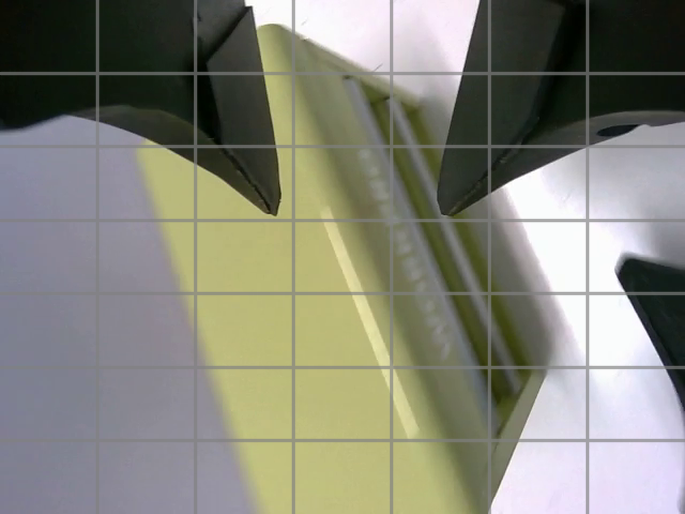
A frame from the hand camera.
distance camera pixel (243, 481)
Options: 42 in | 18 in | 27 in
18 in

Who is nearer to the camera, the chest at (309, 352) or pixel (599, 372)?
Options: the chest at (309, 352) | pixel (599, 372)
the chest at (309, 352)

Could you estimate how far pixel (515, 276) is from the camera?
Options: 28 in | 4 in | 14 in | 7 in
14 in

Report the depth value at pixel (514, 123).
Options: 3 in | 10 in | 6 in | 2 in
3 in

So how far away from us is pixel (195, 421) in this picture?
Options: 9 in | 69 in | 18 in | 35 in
18 in

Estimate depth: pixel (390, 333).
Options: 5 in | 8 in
8 in

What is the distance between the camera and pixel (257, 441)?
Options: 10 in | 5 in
10 in

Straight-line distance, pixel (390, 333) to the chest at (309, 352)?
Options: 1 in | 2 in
2 in

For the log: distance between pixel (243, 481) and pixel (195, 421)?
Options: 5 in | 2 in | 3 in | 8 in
3 in

